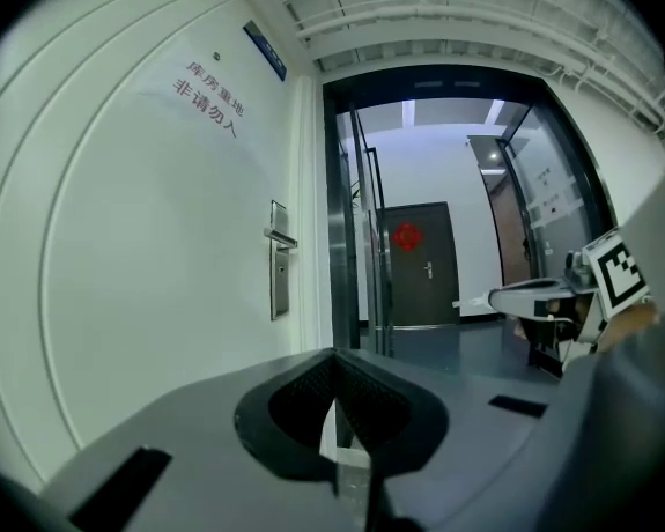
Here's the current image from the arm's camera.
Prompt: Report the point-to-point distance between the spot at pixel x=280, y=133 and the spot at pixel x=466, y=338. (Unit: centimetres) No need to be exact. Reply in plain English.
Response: About 320 cm apart.

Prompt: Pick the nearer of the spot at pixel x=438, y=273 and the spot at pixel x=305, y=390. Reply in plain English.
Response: The spot at pixel x=305, y=390 sits closer.

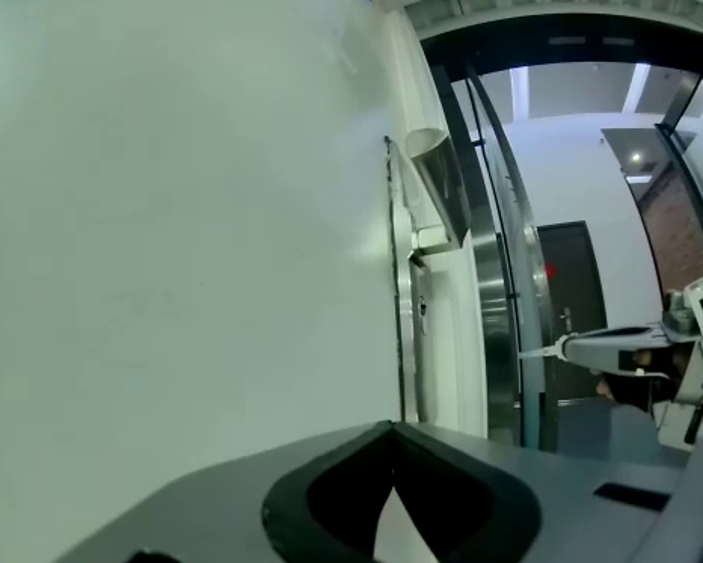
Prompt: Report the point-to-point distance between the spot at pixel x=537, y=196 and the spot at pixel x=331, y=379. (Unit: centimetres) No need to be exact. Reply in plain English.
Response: About 379 cm apart.

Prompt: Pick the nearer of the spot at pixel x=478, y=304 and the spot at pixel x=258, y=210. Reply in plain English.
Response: The spot at pixel x=258, y=210 sits closer.

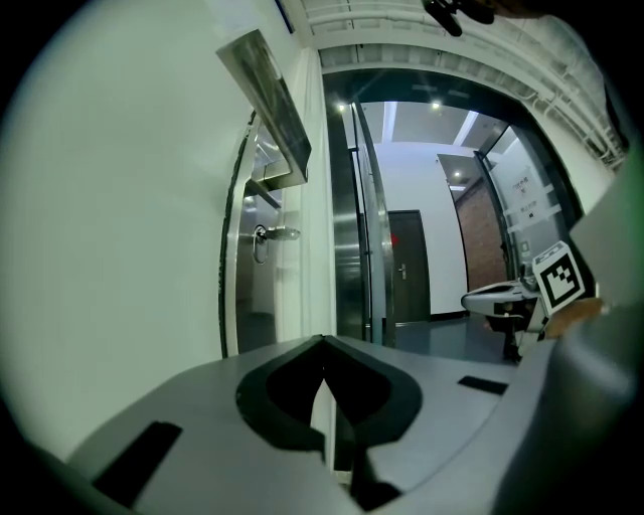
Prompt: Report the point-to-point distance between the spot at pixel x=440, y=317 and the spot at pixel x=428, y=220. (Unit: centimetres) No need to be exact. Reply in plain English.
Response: About 206 cm apart.

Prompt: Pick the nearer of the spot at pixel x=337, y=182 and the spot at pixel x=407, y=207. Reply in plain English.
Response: The spot at pixel x=337, y=182 sits closer.

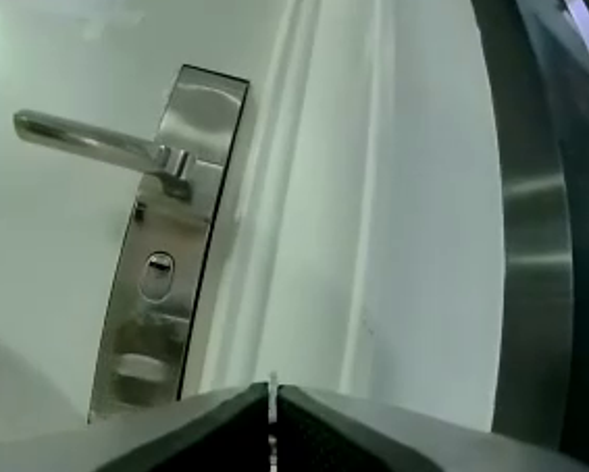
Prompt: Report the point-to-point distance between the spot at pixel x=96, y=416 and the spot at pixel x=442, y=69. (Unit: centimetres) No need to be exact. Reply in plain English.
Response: About 51 cm apart.

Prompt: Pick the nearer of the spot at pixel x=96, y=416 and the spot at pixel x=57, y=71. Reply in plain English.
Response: The spot at pixel x=96, y=416 sits closer.

